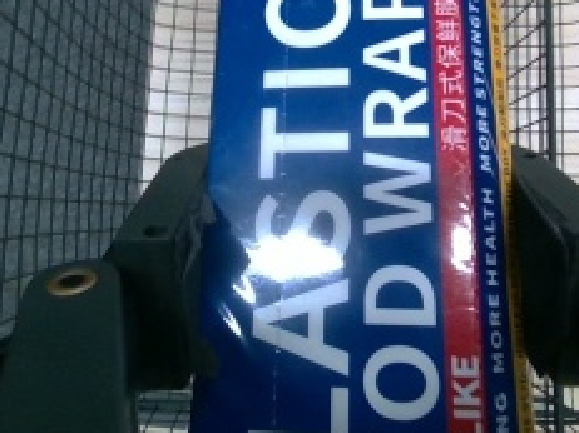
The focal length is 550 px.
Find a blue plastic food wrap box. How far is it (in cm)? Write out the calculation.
Position in the image: (357, 158)
Opposite edges: (209, 147), (507, 147)
Span in pixels = 507 − 209 = 298 px
Actual span ≈ 4.8 cm
Distance from the camera = focal length × actual span ÷ span in pixels = 550 × 4.8 ÷ 298 = 8.9 cm
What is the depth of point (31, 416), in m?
0.049
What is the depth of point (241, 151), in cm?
8.9
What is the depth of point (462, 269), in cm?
8.0
